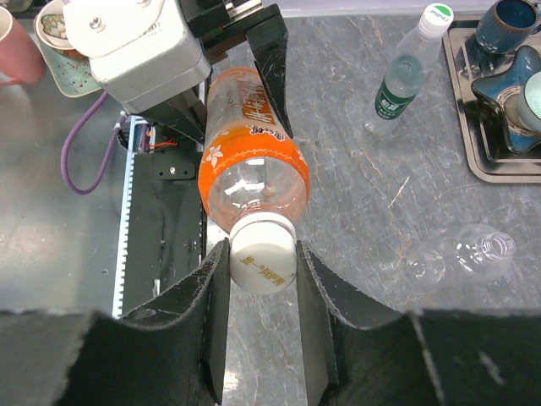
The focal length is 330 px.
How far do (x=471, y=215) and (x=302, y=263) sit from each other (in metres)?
0.509

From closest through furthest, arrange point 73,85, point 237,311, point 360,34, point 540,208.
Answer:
point 237,311, point 540,208, point 73,85, point 360,34

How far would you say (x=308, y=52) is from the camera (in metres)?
0.622

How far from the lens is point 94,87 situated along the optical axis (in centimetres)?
57.5

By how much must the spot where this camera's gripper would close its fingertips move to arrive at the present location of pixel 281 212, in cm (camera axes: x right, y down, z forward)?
(0.8, -1.6, 1.4)

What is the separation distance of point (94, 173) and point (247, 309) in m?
0.335

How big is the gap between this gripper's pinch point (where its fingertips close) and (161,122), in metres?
0.120

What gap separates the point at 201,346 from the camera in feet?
0.218

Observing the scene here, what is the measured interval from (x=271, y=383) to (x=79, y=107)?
553 millimetres

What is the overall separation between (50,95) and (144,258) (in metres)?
0.357

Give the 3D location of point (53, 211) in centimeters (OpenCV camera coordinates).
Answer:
(-34.5, 1.2, 52.5)

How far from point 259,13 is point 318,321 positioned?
0.159m

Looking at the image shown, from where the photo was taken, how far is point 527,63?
1.859 ft

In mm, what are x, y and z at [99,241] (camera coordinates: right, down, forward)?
(-263, 59, 510)

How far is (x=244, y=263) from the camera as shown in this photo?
0.136 meters

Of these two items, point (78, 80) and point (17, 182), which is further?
point (78, 80)

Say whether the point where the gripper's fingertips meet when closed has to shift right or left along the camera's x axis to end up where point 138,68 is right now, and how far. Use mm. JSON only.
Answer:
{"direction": "left", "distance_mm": 47}

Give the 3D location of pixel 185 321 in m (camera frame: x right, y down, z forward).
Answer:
(-0.017, 0.024, 0.067)

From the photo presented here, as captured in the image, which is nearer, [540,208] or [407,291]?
[407,291]

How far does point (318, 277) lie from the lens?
0.332 feet

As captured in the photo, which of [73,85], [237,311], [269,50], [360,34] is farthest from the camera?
[360,34]

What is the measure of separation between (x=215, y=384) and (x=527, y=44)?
0.811 meters

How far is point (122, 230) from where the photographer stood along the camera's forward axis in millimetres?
514

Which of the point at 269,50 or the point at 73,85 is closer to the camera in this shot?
the point at 269,50

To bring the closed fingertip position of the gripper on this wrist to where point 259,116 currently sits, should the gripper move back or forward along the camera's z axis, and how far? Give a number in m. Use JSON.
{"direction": "forward", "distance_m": 0.051}

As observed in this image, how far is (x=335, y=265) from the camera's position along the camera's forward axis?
0.499 m

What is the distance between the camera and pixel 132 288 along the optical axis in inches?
19.15
